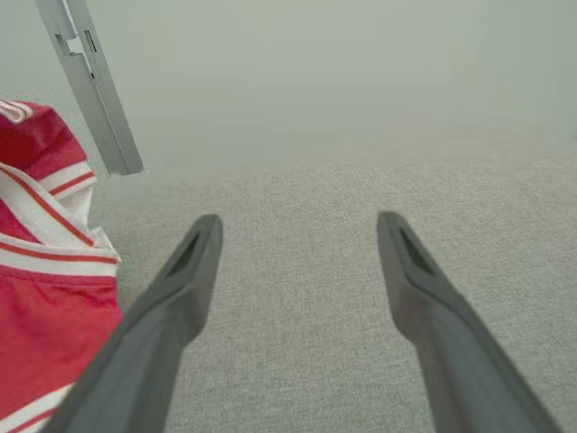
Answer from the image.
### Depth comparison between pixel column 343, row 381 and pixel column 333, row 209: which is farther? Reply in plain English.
Of pixel column 343, row 381 and pixel column 333, row 209, the more distant from the viewpoint is pixel column 333, row 209.

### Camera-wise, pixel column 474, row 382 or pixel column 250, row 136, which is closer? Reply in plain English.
Pixel column 474, row 382 and pixel column 250, row 136 differ in depth, and the closer of them is pixel column 474, row 382.

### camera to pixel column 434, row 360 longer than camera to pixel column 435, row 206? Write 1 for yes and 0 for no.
0

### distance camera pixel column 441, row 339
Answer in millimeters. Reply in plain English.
The distance between the lens and pixel column 441, row 339 is 72 mm.

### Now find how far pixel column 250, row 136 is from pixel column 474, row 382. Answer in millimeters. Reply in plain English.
The real-world distance between pixel column 474, row 382 and pixel column 250, row 136 is approximately 732 mm.

